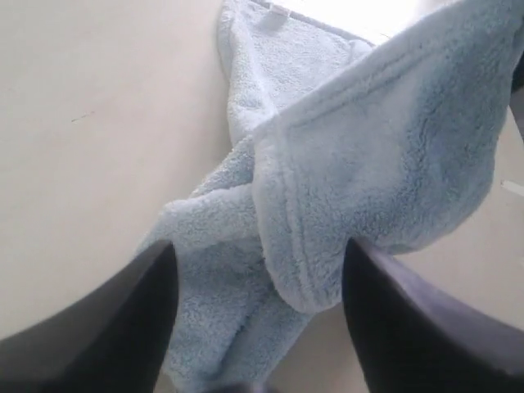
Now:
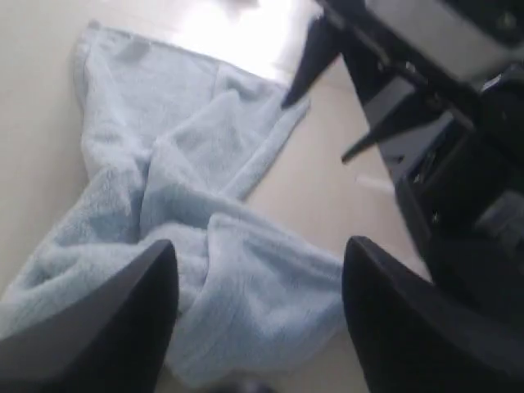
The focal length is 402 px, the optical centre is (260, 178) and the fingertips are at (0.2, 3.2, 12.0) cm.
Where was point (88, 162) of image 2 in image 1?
[232, 127]
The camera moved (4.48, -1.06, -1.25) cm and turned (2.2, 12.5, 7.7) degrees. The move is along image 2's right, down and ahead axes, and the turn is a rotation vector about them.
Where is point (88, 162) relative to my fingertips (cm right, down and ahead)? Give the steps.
In image 1: (232, 127)
Lens distortion: small
With the camera's turn undone = (232, 127) rotated by (-2.2, -12.5, -7.7) degrees = (136, 151)
Shift in x = 136 - 88 = 48 px
Pixels from centre = 136 - 260 = -124 px
Depth = (focal length * move right - pixels from centre * move ahead) / shift = (402 * 4.48 - (-124) * (-1.25)) / 48 = (1800.96 - 155) / 48 = 1645.96 / 48 = 34.3 cm
Right of the camera = (x - centre x) * depth / focal length = (88 - 260) * 34.3 / 402 = -14.7 cm
Down from the camera = (y - centre y) * depth / focal length = (162 - 178) * 34.3 / 402 = -1.4 cm
Offset = (right, down, depth) - fingertips = (-14.7, -1.4, 34.3) - (0.2, 3.2, 12.0) = (-14.9, -4.6, 22.3) cm
Is that point where the fingertips would close? no
